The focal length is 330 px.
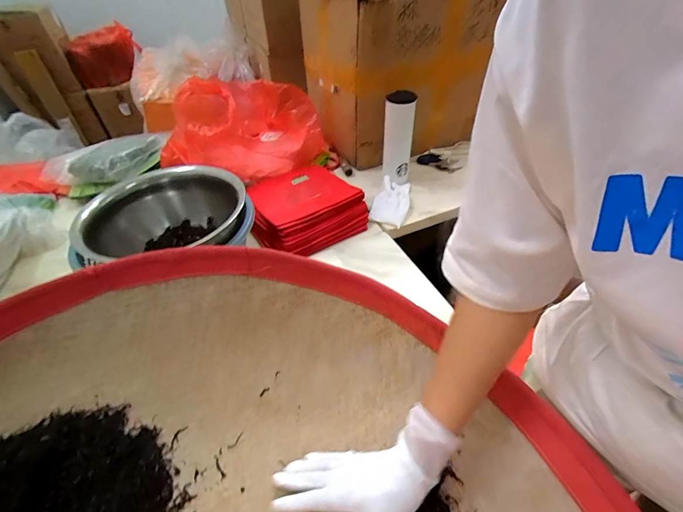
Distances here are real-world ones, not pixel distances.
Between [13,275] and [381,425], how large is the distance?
75.2 cm

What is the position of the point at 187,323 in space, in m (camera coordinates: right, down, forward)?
(-0.230, 0.100, 0.497)

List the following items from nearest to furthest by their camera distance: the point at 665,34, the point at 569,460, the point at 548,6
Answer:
1. the point at 665,34
2. the point at 548,6
3. the point at 569,460

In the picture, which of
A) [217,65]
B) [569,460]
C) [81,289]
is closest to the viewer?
[569,460]

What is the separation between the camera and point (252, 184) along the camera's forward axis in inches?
33.64

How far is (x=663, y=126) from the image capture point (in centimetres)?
16.7

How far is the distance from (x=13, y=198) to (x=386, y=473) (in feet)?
3.288

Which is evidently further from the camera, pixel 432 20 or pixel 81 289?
pixel 432 20

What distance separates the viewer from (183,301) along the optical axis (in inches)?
19.56

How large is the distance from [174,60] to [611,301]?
142.6 cm

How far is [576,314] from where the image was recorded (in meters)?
0.381

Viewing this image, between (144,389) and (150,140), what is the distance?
81.1 centimetres

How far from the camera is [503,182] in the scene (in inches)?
10.56

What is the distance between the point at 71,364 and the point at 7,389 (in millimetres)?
69

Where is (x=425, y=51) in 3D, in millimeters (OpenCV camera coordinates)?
(201, -486, 791)

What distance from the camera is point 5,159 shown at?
104.0cm

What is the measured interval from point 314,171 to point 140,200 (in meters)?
0.431

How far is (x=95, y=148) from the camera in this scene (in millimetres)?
912

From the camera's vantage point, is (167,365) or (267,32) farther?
(267,32)

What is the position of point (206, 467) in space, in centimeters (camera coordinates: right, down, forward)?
(-17.2, 27.0, 42.5)

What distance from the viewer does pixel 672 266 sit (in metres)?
0.191

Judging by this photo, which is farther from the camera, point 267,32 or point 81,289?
point 267,32

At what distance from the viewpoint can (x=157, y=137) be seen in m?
1.031
